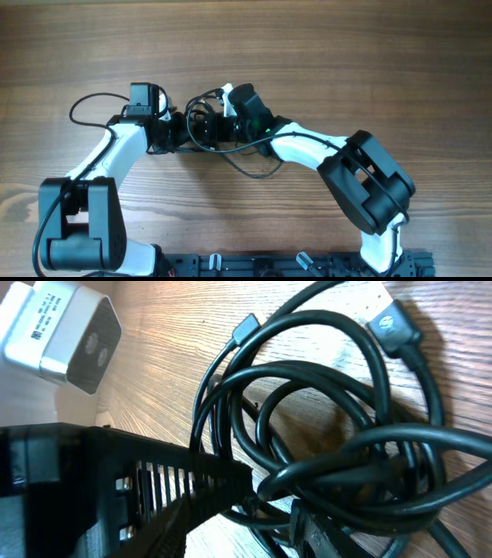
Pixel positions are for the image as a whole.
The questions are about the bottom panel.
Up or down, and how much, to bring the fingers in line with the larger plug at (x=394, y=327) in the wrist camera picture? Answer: up 6.3 centimeters
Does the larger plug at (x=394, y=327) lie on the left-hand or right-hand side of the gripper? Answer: right
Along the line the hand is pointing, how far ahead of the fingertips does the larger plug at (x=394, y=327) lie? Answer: ~3.8 centimeters
